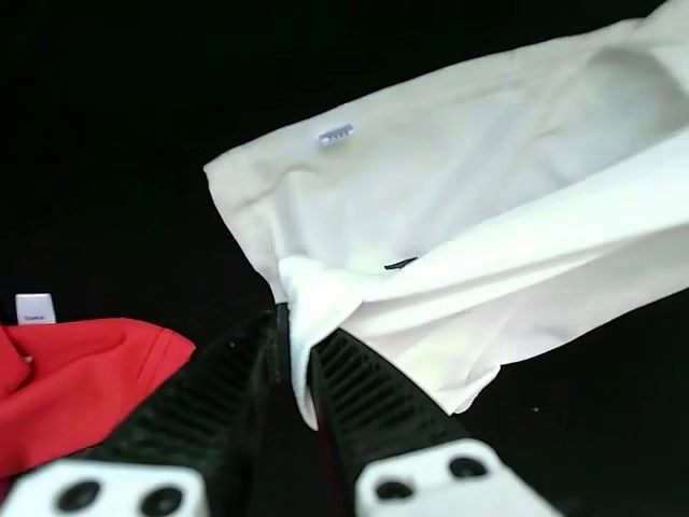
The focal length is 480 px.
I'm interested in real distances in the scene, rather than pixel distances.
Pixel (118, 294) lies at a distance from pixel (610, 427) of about 9.9 inches.
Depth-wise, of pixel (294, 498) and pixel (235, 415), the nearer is pixel (235, 415).
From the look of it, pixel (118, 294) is 10.0 inches from the camera.
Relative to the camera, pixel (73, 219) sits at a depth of 10.0 inches.
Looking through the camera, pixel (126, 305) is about 10.0 inches away.
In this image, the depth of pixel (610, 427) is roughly 9.1 inches.
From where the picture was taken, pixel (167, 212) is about 9.7 inches away.
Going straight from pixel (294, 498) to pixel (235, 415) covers 7.3 inches.
